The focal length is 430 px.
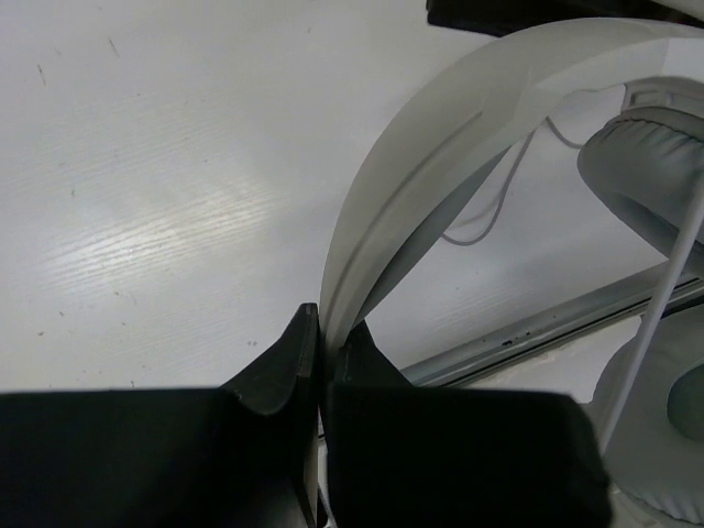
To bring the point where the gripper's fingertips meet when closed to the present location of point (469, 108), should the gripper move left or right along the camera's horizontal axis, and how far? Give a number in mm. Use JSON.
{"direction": "right", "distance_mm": 32}

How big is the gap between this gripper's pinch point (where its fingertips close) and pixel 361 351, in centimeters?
4.9

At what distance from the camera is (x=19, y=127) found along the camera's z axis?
14.64 inches

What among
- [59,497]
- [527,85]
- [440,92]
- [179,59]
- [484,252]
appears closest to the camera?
[59,497]

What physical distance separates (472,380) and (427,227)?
1.324ft

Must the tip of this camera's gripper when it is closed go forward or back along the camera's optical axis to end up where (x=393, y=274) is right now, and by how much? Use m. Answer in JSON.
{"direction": "back", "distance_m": 0.040}

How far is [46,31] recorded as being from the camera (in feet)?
1.210

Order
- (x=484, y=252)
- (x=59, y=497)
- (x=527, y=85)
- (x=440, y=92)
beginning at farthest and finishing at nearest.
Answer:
(x=484, y=252) > (x=440, y=92) > (x=527, y=85) > (x=59, y=497)

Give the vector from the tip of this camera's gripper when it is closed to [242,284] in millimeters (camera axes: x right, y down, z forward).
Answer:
(-100, -1, 271)

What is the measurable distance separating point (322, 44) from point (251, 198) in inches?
6.41

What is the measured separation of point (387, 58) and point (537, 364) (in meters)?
0.363

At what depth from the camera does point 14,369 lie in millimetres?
391

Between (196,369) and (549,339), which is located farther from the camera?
(549,339)

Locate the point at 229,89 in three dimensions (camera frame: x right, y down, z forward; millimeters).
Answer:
(-114, -166, 400)

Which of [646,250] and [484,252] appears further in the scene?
[646,250]

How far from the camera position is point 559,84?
0.282 ft

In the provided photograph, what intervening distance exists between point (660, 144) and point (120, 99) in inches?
16.18

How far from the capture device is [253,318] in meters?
0.426

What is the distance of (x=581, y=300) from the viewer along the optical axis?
19.34 inches

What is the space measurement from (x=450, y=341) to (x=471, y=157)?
15.69 inches

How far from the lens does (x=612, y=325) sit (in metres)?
0.494

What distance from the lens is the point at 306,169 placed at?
0.420 m

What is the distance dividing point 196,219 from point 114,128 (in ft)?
0.350

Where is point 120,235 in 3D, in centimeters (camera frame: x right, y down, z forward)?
(-21.4, -3.0, 39.6)

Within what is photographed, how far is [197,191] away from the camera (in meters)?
0.404

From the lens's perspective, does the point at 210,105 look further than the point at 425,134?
Yes

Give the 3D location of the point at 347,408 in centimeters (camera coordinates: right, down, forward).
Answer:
(0.0, 1.1, 3.5)
